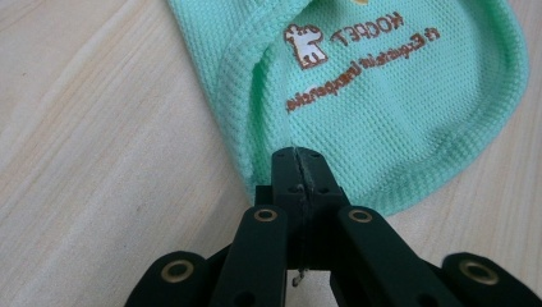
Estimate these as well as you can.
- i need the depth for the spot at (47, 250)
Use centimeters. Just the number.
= 9.7
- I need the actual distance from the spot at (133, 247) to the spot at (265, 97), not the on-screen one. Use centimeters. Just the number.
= 7.3
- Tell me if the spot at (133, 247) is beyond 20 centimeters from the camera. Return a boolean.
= false
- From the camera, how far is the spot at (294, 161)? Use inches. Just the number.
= 3.5
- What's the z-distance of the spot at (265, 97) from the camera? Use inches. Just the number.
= 3.9
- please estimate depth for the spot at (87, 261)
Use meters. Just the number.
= 0.098
